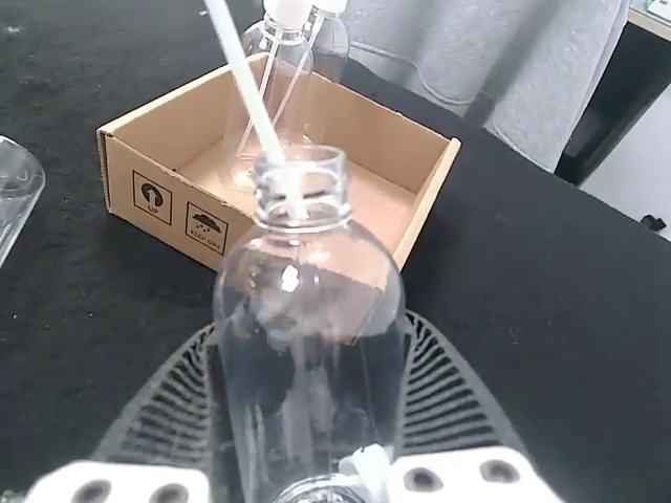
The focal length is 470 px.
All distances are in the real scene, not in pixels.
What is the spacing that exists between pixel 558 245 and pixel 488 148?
0.378 ft

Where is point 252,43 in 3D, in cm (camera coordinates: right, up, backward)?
(-4.0, 10.4, -24.4)

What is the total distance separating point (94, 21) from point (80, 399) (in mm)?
338

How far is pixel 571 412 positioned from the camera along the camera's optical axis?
251 mm

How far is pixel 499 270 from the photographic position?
0.31 m

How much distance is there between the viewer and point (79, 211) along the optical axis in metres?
0.25

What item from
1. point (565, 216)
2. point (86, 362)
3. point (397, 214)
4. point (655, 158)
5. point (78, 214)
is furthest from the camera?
point (655, 158)

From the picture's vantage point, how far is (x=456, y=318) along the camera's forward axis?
271mm

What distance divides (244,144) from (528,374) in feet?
0.68

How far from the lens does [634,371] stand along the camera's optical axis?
285 millimetres

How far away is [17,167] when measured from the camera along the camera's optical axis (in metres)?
0.21

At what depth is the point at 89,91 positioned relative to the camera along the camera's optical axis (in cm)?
32.8

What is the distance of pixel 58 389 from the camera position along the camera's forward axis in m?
0.18

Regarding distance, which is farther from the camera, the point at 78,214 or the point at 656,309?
the point at 656,309

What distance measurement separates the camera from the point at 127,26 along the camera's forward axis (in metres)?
0.40

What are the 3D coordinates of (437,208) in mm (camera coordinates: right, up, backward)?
(76, 28, -337)

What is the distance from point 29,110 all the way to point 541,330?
0.34m

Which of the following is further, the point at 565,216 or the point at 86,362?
the point at 565,216

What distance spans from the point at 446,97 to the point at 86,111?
1.583ft

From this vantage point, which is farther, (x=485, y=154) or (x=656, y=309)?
(x=485, y=154)

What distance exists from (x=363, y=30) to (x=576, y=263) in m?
0.45

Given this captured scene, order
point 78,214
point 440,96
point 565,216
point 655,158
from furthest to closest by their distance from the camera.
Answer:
point 655,158, point 440,96, point 565,216, point 78,214

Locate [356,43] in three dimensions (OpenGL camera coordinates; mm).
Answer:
(37, 279, -653)
